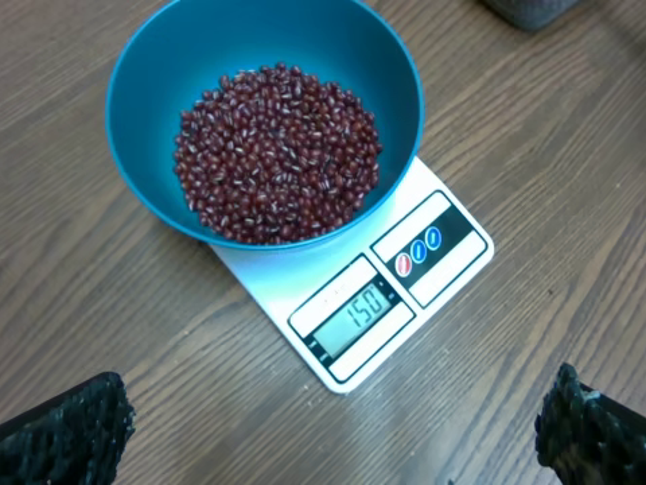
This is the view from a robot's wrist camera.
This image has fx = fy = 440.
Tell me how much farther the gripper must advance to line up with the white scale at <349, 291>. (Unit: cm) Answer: About 17.5cm
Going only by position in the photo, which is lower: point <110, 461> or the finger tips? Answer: Point <110, 461>
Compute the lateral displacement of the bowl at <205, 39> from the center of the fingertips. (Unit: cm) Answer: Left by 8.7cm
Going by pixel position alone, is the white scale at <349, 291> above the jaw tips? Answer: Yes
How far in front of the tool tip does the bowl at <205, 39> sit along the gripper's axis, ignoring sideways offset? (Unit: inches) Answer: About 9.1in
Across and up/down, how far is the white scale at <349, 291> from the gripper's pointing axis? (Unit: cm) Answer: Right by 0.4cm and down by 8.3cm
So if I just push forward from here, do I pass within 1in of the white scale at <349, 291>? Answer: No
